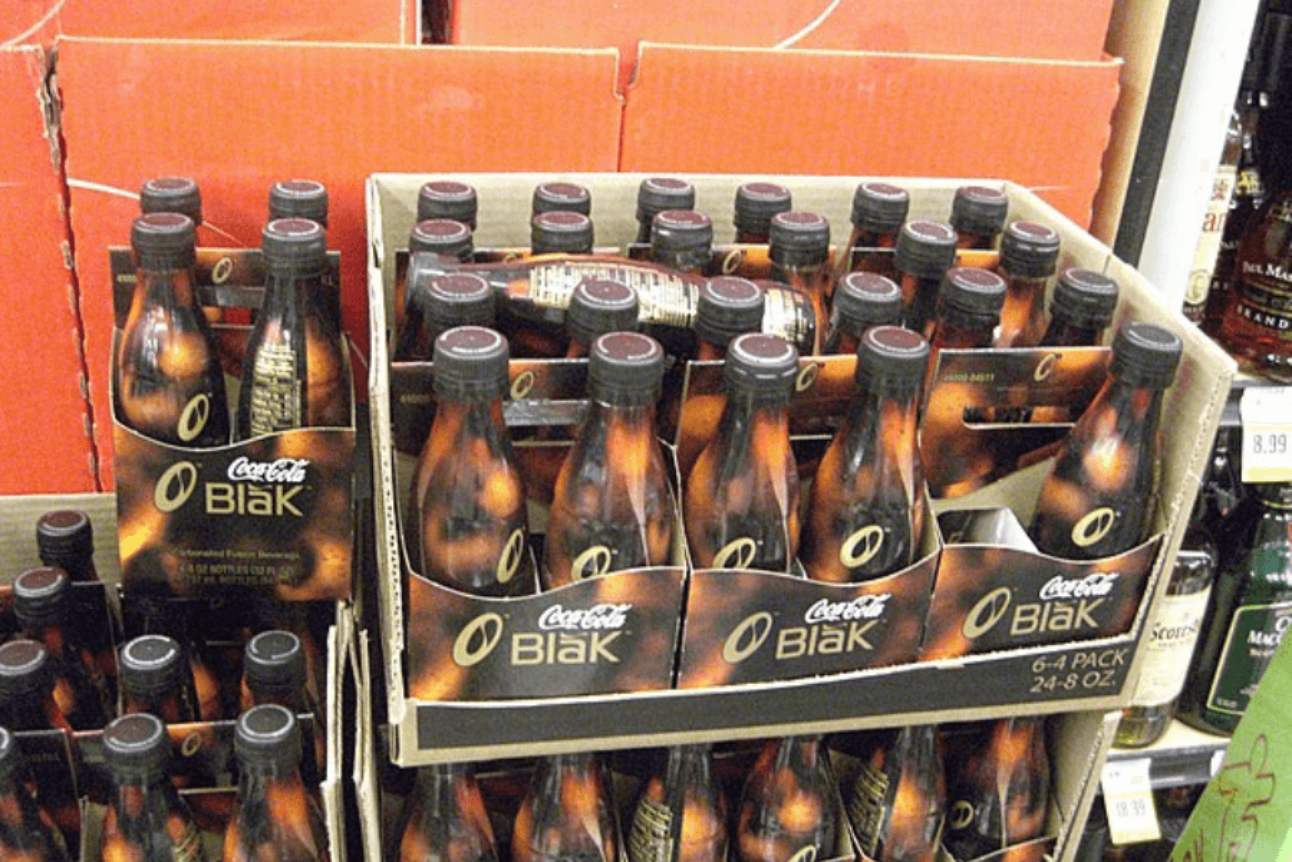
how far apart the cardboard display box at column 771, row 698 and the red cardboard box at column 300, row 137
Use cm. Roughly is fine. About 40 cm
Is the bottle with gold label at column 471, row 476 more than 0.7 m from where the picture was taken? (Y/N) Y
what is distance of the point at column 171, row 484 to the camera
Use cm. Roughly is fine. About 93 cm
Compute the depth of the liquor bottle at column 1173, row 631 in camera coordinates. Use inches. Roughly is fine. About 47 in
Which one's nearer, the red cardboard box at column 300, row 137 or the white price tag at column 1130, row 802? The red cardboard box
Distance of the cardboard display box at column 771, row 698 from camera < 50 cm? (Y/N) N
